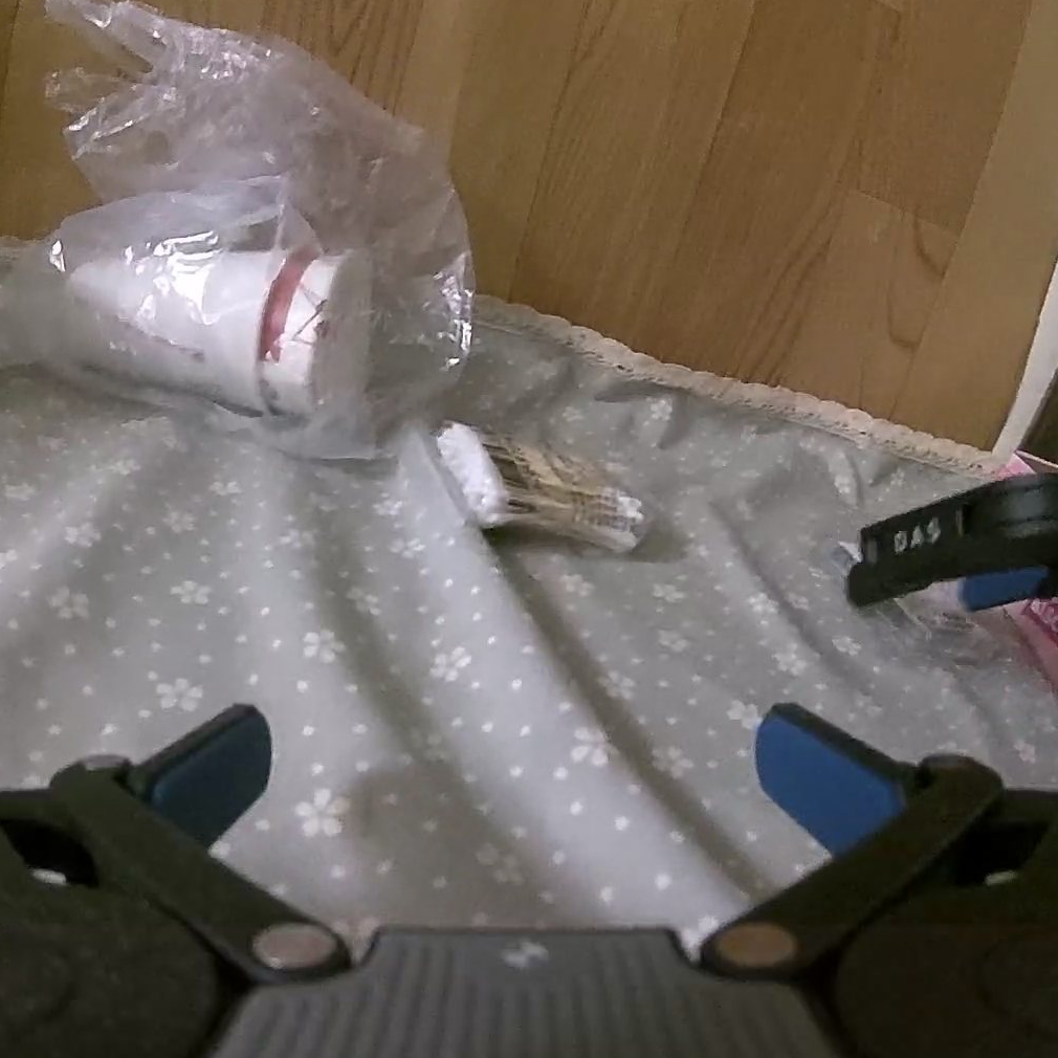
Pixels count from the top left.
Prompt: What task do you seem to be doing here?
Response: Possibly picking up packaged items

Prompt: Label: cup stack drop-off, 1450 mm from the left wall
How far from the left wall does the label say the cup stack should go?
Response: The label says it should go 1450 mm from the left wall.

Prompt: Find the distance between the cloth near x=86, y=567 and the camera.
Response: 20.1 centimetres

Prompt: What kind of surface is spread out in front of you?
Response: It is a wrinkled grey cloth with white flowers and dots, next to a wood-patterned surface.

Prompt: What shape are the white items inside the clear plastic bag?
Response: Round, like stacked cups

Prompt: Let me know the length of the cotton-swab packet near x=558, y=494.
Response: 8.0 centimetres

